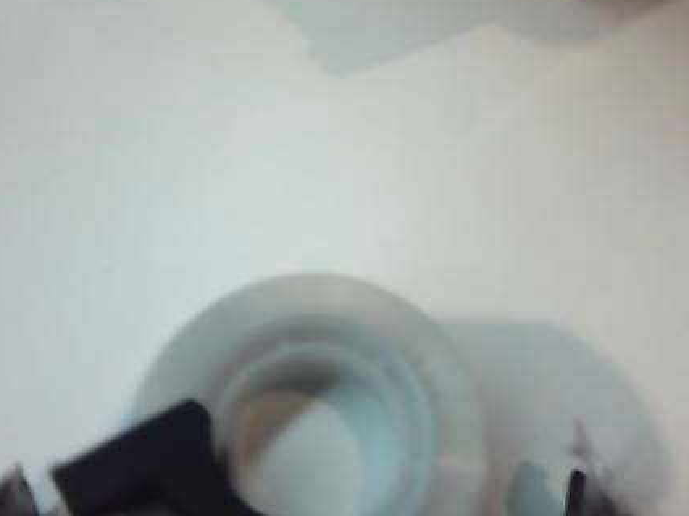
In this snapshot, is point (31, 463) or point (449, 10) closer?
point (31, 463)

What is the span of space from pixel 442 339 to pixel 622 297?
3.2 cm

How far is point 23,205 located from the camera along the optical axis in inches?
5.38

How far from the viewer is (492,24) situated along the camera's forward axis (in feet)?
0.498

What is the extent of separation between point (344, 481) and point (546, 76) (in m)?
0.087

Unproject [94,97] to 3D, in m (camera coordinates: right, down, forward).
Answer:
(-0.050, -0.032, 0.147)

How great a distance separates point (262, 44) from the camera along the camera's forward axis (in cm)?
15.2

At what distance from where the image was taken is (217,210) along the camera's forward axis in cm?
13.4

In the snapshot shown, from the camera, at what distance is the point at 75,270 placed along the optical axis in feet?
0.428

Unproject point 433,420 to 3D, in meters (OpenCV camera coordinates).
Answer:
(0.013, 0.024, 0.111)

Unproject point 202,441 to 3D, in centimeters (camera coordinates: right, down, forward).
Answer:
(-2.0, 2.6, 10.5)

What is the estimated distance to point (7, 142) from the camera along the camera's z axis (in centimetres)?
14.3

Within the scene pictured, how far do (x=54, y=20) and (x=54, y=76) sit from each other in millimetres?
16

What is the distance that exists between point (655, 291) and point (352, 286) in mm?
52

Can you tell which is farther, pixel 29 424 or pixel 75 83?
pixel 75 83

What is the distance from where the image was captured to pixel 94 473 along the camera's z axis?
0.105 m

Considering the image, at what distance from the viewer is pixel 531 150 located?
0.137 meters

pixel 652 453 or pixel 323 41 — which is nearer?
pixel 652 453

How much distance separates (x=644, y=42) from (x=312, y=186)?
0.076m

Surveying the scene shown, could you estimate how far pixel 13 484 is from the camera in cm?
9.4

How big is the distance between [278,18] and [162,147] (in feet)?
0.128
